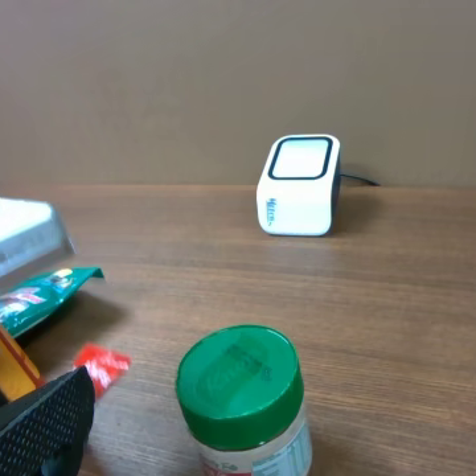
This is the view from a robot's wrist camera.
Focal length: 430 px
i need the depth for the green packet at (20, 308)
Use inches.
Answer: 14.4
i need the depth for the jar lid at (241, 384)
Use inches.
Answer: 8.4
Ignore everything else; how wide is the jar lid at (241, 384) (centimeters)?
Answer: 6.0
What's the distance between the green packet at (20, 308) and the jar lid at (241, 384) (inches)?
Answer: 10.2
